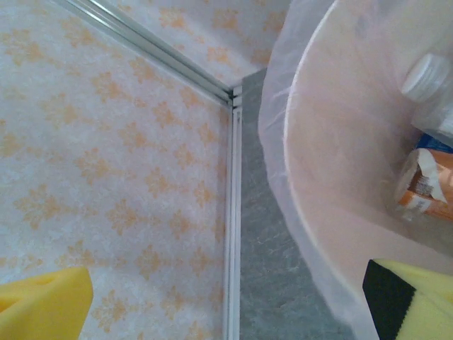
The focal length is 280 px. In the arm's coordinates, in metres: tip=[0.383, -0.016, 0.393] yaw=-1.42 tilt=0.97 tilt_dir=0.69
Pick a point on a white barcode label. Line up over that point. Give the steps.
White barcode label: pixel (419, 203)
Where the gripper would land: (319, 269)
Error right in the image ≈ 0.047 m
Error up in the image ≈ 0.052 m
Image right, in the arm's axes = (cos(yaw), sin(yaw)) = (cos(-1.42), sin(-1.42)) = (0.150, -0.989)
Image up, in the arm's axes = (-sin(yaw), cos(yaw)) = (0.989, 0.150)
Move = error right · image right + error up · image up = 0.047 · (0.150, -0.989) + 0.052 · (0.989, 0.150) = (0.058, -0.039) m
Target = tip + move = (0.383, -0.016) + (0.058, -0.039) = (0.441, -0.055) m
Distance to move = √(0.058² + (-0.039)²) = 0.070 m
Lined up to begin with (within 0.02 m)? 0.070 ≥ 0.02, so no
